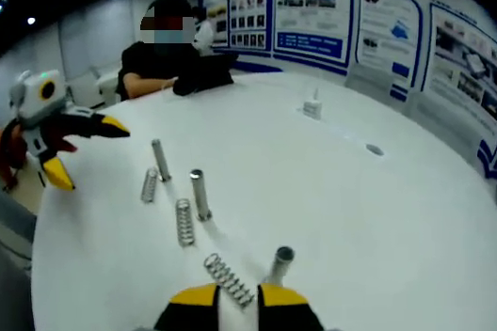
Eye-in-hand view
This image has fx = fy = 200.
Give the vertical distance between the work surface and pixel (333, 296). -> 0.0 cm.
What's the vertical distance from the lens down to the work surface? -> 16.1 cm.
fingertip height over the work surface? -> 3.0 cm.
